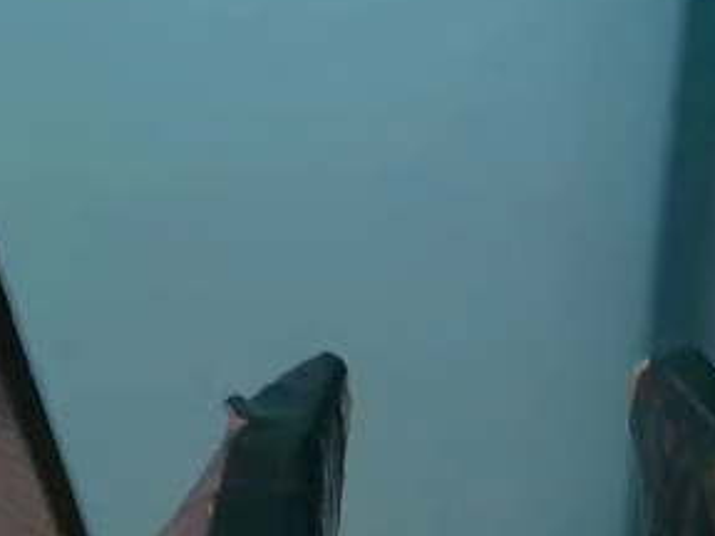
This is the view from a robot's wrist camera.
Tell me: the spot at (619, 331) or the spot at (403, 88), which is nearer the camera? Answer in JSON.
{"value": "spot at (403, 88)"}

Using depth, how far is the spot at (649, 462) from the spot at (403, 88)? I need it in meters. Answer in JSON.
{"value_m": 0.523}

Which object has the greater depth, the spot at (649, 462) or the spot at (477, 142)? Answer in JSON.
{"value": "spot at (477, 142)"}

